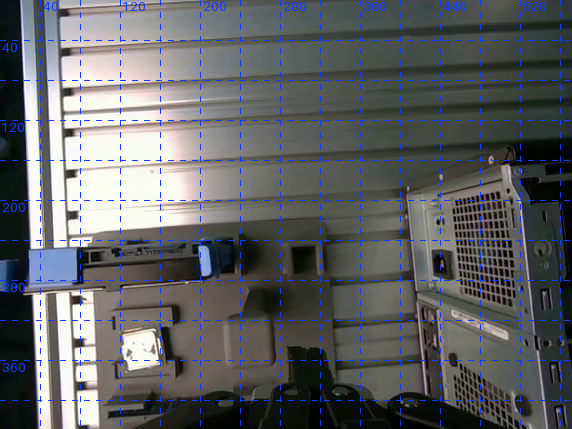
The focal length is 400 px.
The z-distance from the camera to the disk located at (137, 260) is 21.6 centimeters.
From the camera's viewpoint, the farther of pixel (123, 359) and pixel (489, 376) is pixel (123, 359).
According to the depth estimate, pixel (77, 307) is 36.3 centimeters from the camera.
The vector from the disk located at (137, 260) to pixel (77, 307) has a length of 19.5 centimeters.
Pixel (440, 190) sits 32.6 centimeters from the camera.
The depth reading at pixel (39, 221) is 36.5 centimeters.
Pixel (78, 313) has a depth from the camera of 36.3 centimeters.
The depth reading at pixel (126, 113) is 37.6 centimeters.
